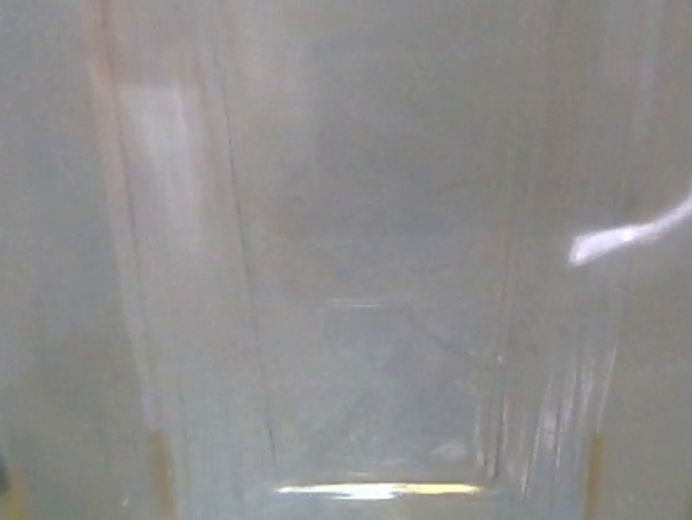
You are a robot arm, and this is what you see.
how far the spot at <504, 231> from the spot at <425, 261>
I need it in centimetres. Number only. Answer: 1.8
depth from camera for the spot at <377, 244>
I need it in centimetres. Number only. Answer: 15.3
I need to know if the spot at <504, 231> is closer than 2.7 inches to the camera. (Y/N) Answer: N
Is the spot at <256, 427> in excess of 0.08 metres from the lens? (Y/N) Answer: Y
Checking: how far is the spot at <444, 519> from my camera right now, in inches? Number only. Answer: 6.6
